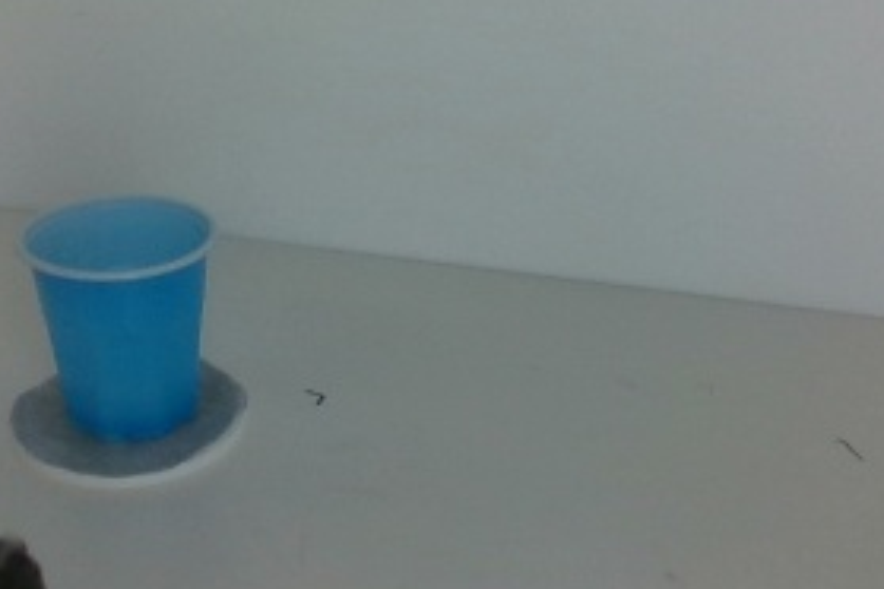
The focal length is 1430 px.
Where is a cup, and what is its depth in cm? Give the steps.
Location: (112, 251)
Opposite edges: (115, 201), (115, 441)
Size in the image = 441 − 201 = 240 px
Physical size ≈ 9.2 cm
Depth = focal length × physical size / size in the image = 1430 × 9.2 / 240 = 54.8 cm
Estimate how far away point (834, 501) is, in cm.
52.5
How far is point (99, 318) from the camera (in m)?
0.510
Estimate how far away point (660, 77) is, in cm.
63.3
